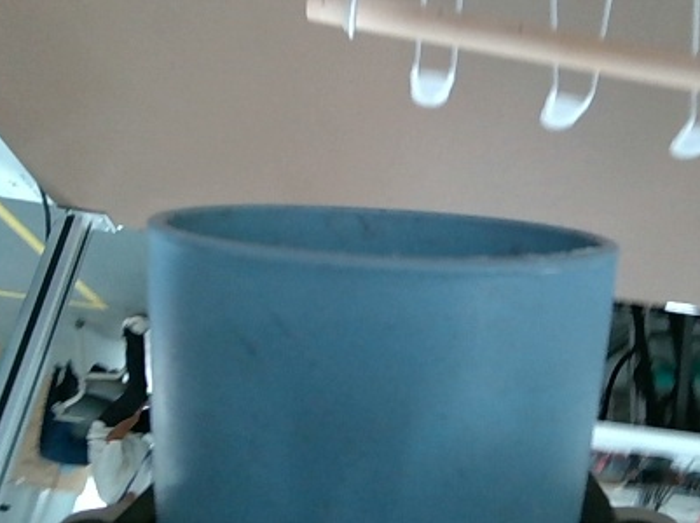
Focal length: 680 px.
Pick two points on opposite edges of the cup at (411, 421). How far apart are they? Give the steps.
Real span ≈ 6.7 cm
Edge pixels: (154, 421), (594, 421)
Span in the image = 594 − 154 = 440 px
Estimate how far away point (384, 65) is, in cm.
56.5
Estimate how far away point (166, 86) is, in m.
0.623
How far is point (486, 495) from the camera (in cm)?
9.1
